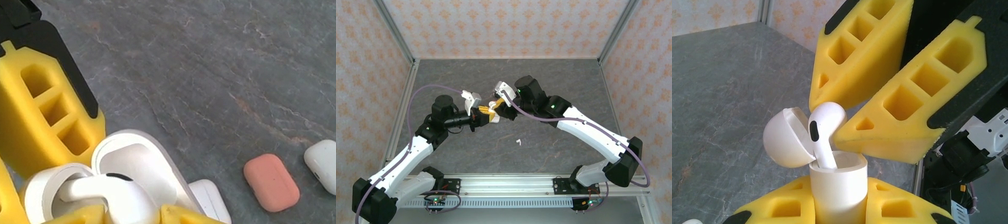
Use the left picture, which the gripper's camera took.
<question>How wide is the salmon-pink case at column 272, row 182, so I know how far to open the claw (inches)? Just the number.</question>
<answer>1.8</answer>
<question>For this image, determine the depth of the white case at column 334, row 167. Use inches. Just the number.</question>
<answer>14.2</answer>
